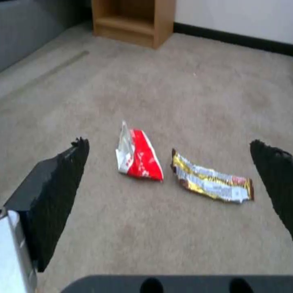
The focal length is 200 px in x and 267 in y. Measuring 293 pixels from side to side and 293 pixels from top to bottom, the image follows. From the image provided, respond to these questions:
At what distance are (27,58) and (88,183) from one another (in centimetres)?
73.1

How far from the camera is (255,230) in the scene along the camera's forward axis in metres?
0.390

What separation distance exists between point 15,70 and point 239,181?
903mm

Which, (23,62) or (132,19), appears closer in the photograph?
(23,62)

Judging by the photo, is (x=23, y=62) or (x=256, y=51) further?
(x=256, y=51)

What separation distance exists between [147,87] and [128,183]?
0.399 m

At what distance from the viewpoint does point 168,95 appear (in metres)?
0.741

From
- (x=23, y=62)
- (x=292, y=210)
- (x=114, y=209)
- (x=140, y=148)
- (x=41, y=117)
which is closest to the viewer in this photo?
(x=292, y=210)

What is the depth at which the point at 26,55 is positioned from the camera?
928 mm

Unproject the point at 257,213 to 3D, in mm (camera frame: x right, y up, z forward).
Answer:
(240, -108, 417)

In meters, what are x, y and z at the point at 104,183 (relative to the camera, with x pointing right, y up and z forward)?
(-0.096, -0.064, 0.464)

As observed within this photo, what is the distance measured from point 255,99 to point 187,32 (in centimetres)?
67.7

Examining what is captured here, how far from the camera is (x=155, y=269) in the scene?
1.120ft

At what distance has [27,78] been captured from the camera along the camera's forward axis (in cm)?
79.7

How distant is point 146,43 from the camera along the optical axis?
108.4 centimetres

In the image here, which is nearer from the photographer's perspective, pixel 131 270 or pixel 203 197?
pixel 131 270

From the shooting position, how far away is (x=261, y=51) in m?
1.119

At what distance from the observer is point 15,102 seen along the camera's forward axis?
679mm

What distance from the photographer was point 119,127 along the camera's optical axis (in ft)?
1.986

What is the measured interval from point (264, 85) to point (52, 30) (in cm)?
107.4

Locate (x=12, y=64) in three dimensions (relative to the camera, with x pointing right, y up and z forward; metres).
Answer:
(-0.569, 0.262, 0.864)

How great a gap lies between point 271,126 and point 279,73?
42.3 cm

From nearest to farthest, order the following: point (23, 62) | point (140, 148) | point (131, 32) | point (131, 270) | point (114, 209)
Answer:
point (131, 270)
point (114, 209)
point (140, 148)
point (23, 62)
point (131, 32)
